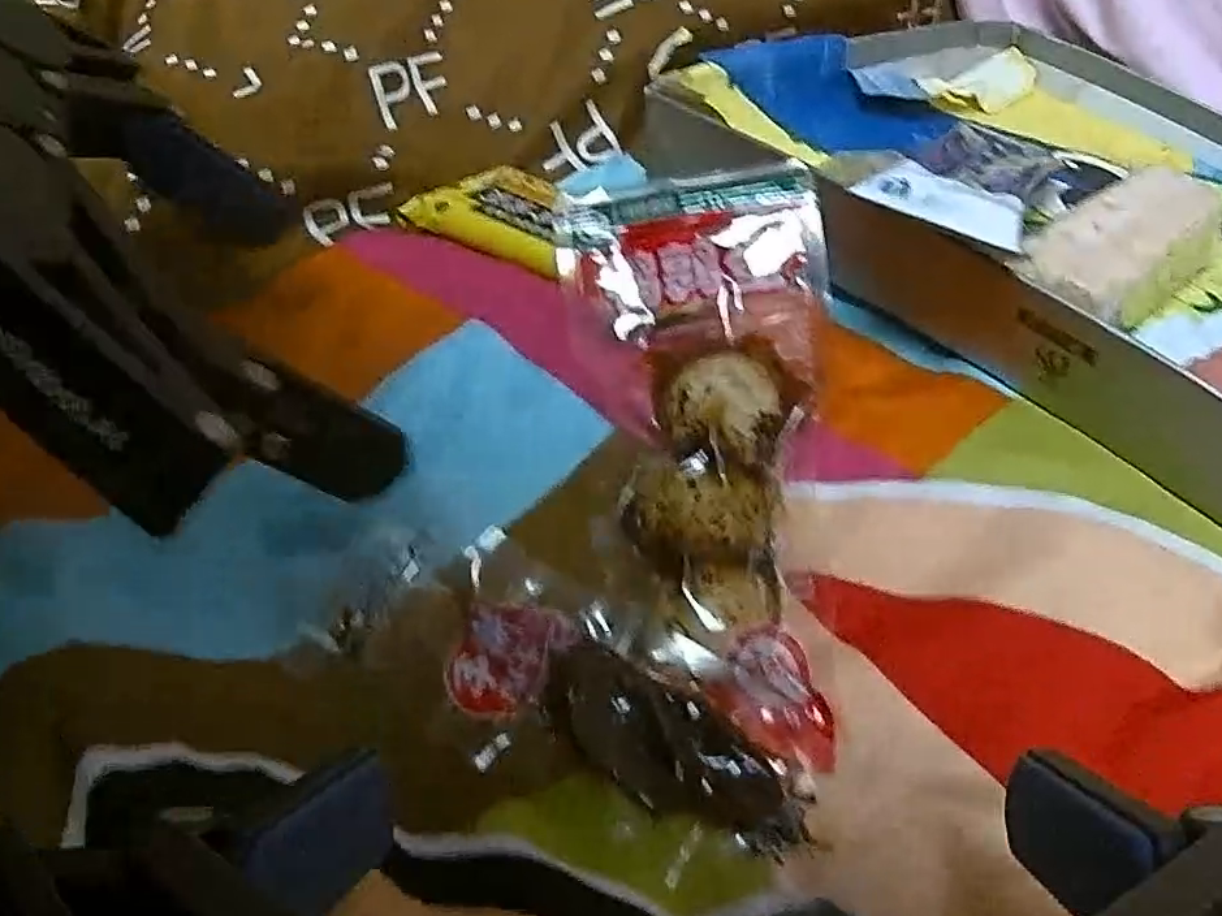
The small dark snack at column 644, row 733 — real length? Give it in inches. approx. 2.5 in
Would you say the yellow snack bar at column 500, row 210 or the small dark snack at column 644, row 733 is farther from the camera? the yellow snack bar
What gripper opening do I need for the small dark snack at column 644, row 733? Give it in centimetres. approx. 2.5 cm
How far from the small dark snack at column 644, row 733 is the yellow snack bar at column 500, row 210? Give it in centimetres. approx. 19.6 cm
